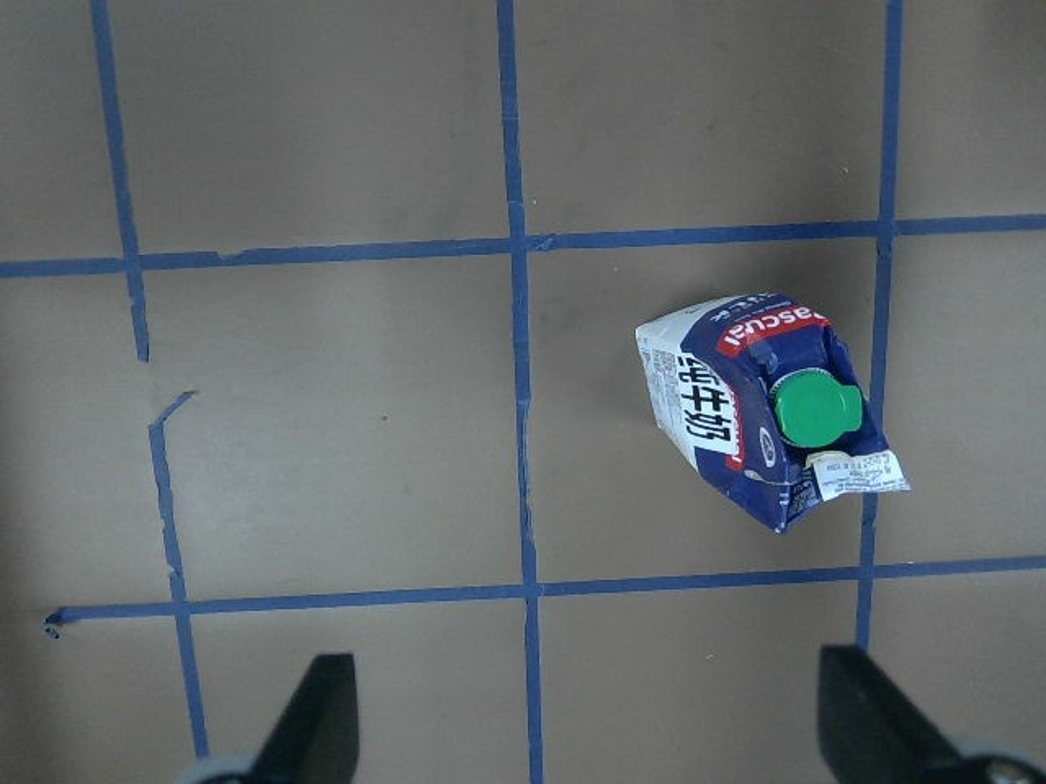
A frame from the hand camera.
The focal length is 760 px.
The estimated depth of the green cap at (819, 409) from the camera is 31.3 centimetres.
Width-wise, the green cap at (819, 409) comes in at 3.5 centimetres.
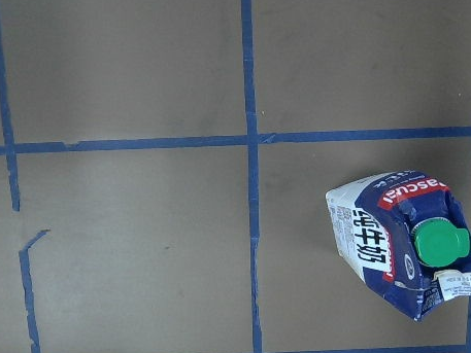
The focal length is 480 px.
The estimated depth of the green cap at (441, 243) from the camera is 31.3 centimetres.
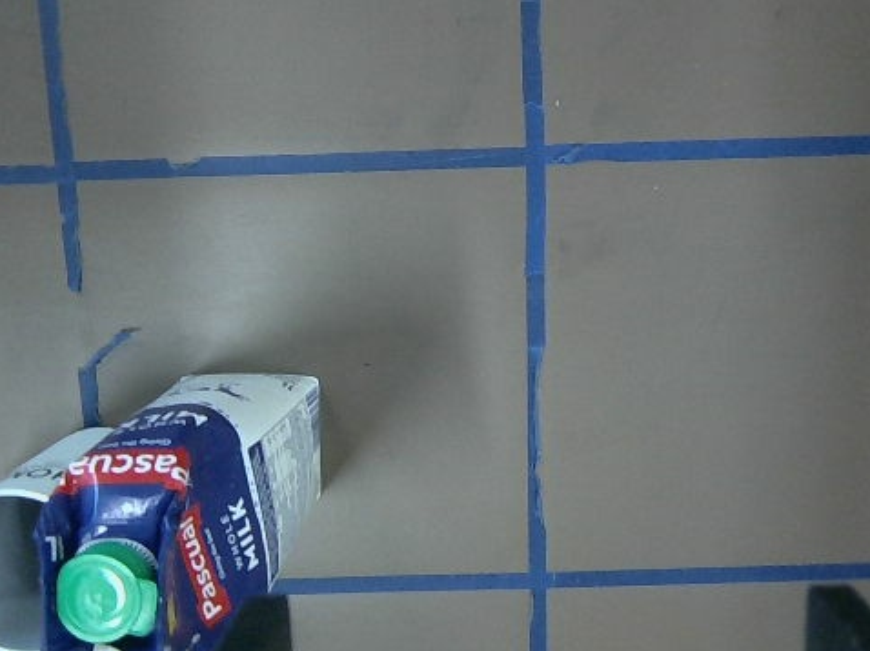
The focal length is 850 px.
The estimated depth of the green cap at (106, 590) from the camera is 27.3 centimetres.
